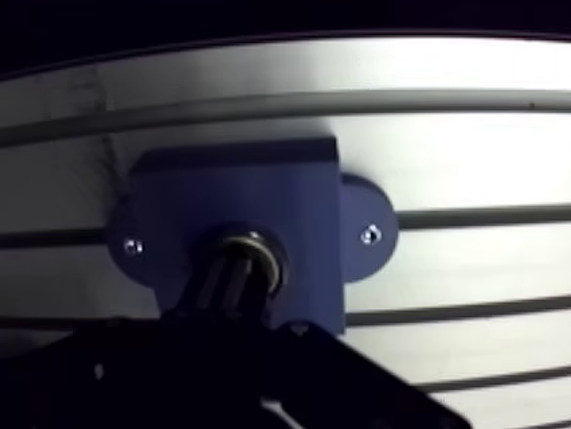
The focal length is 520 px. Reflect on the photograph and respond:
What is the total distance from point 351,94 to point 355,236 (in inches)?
2.14

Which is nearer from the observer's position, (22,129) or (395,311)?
(22,129)

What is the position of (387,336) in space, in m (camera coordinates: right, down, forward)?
(0.048, 0.057, 0.234)

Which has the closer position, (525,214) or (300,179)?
(300,179)

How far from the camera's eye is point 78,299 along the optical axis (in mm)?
233

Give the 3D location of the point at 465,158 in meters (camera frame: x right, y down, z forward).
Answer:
(0.070, -0.022, 0.192)

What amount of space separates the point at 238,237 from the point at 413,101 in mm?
82

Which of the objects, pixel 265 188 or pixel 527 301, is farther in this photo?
pixel 527 301

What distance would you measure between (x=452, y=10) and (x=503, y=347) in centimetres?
16.4

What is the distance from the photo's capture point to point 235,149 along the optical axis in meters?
0.187

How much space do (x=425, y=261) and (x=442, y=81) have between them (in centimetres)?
7.8

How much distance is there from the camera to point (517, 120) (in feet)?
0.600

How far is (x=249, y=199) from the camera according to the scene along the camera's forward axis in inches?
6.98

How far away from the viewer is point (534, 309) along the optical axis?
22.6 centimetres

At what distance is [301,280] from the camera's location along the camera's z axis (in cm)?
18.9

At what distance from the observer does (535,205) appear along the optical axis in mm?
204

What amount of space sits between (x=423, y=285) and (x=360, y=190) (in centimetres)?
5.8

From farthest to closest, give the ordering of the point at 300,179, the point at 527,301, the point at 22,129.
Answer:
the point at 527,301 > the point at 22,129 > the point at 300,179

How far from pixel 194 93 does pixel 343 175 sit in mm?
64

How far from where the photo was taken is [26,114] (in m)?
0.191

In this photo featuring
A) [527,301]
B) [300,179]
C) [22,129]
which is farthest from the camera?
[527,301]

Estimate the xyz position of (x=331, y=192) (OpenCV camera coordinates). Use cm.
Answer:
(1.5, -0.7, 17.4)

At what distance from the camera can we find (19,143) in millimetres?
199
